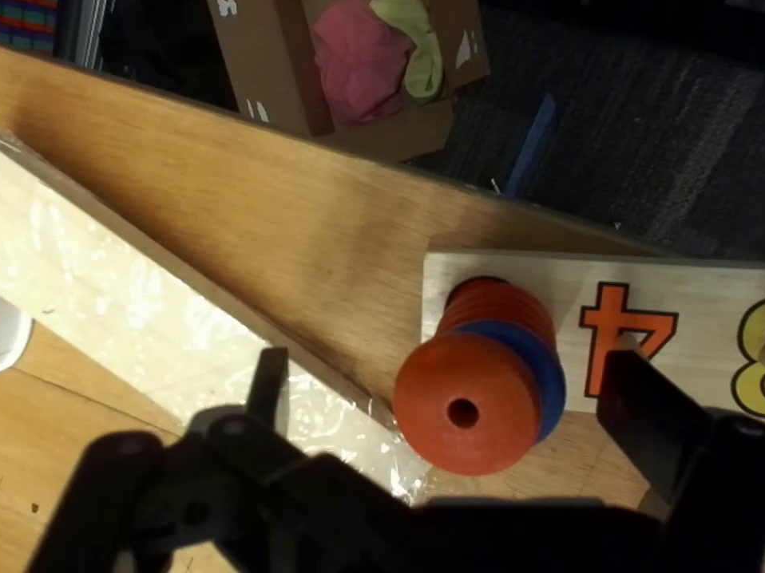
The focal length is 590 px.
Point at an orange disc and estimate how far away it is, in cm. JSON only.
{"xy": [433, 413], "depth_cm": 14.6}
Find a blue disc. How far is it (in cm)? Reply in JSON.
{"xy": [551, 389], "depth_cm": 15.2}
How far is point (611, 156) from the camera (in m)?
0.96
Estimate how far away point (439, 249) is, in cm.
20.7
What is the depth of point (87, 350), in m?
0.23
